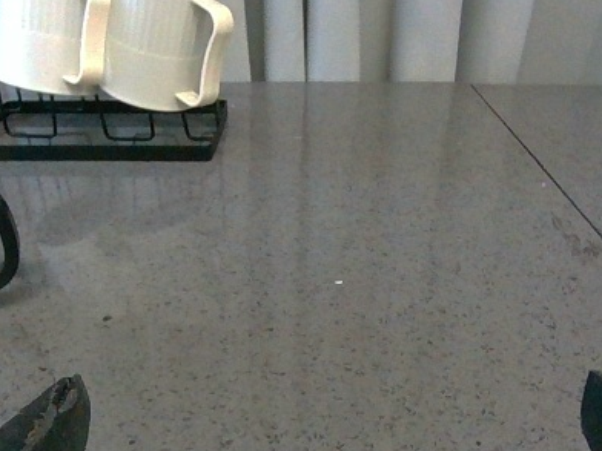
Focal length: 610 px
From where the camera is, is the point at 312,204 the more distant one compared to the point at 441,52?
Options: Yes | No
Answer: No
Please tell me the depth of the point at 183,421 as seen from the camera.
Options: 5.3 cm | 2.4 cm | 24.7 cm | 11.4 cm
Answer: 24.7 cm
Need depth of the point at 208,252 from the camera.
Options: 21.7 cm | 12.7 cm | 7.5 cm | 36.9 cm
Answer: 36.9 cm
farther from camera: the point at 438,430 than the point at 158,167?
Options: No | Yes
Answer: No
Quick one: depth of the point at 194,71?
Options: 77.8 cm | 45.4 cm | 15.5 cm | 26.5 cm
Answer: 45.4 cm
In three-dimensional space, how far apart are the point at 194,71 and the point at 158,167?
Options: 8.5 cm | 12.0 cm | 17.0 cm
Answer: 8.5 cm
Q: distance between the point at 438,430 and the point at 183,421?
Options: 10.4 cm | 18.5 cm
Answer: 10.4 cm
